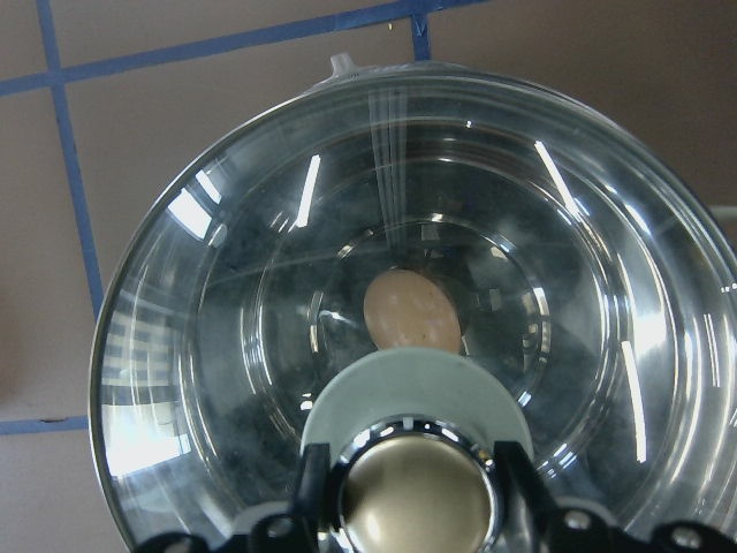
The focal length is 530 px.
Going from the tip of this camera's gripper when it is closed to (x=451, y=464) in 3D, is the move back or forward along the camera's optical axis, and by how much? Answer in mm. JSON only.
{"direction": "back", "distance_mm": 25}

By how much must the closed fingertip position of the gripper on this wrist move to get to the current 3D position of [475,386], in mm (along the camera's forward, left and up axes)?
(4, -20, 25)

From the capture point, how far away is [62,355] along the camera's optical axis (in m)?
0.378

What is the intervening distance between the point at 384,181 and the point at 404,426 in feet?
0.480

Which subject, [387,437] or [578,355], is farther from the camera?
[578,355]

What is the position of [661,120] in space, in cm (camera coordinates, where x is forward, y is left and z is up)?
(30.6, -16.5, 8.8)

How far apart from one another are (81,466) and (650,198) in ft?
1.329

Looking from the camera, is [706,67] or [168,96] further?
[168,96]

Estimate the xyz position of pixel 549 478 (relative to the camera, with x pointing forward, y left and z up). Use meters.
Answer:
(0.269, -0.088, -0.104)

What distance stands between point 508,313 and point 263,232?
13.6 centimetres

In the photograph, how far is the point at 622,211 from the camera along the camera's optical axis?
21.1 cm

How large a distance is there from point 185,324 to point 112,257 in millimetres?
163

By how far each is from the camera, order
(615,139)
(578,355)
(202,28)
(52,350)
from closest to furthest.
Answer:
(615,139) < (578,355) < (202,28) < (52,350)

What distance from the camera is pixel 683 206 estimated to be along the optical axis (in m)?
0.182

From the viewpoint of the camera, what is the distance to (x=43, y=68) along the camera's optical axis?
1.163ft

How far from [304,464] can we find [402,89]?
0.135 meters

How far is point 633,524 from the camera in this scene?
0.216 meters

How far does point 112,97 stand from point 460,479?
33.6 cm

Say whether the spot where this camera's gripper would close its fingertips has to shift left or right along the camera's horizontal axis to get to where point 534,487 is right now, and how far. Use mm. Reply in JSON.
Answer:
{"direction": "right", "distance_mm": 27}

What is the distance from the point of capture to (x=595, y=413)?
267mm

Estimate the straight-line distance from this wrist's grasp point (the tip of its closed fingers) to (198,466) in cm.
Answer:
11.9

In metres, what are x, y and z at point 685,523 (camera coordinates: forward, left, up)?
(0.104, -0.061, -0.050)

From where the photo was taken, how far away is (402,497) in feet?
0.440

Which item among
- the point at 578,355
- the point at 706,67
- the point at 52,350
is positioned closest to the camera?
the point at 578,355

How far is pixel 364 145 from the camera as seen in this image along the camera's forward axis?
0.233 m

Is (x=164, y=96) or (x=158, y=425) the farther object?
(x=164, y=96)

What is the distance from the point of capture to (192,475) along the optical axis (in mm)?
230
